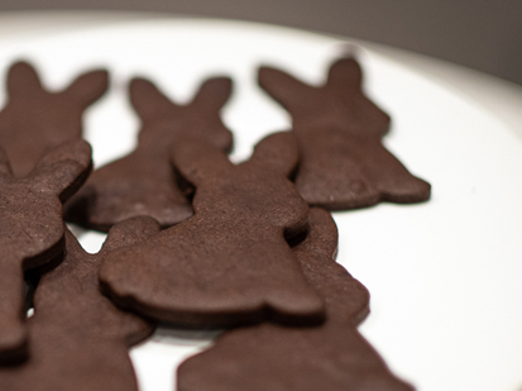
The width of the cookie ear near [62, 168] is 0.6 inches.
From where the picture was taken, the cookie ear near [62, 168] is about 14.0 inches away.
